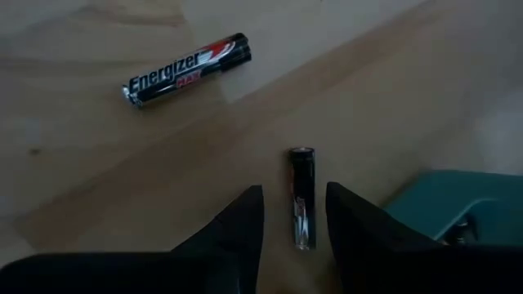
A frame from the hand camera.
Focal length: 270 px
What's the gripper-frame vertical offset between the gripper's line and the small dark battery at (301, 176)? Measure in m.
Answer: 0.007 m up
What's the gripper-frame vertical offset between the gripper's line and the black Energizer battery at (187, 69)? Measure in m.
Answer: 0.049 m up
what's the side-to-side gap from the fingers to the black Energizer battery at (187, 69)
Measure in m.
Answer: 0.035 m to the left
Tell me the sideways offset of the small dark battery at (301, 176) relative to the end effector. Measure in m.
Answer: 0.005 m to the right
